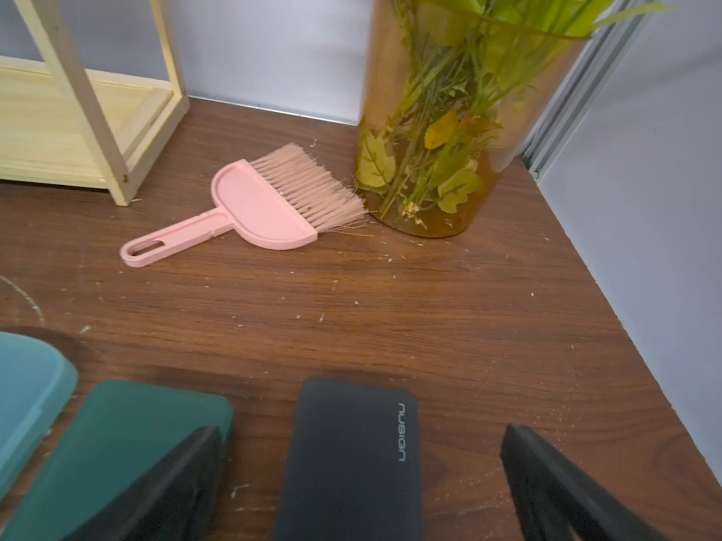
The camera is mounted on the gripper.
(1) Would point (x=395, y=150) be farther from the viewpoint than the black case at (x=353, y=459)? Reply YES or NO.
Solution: YES
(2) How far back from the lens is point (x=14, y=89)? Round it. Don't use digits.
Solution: twenty-eight centimetres
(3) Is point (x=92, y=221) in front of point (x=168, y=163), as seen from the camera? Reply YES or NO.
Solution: YES
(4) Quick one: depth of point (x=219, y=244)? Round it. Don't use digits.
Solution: twenty-six centimetres
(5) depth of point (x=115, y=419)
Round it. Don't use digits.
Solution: fifteen centimetres
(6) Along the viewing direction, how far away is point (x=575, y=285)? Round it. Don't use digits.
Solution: thirty-three centimetres
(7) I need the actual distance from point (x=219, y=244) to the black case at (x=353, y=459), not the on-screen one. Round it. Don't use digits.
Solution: nineteen centimetres
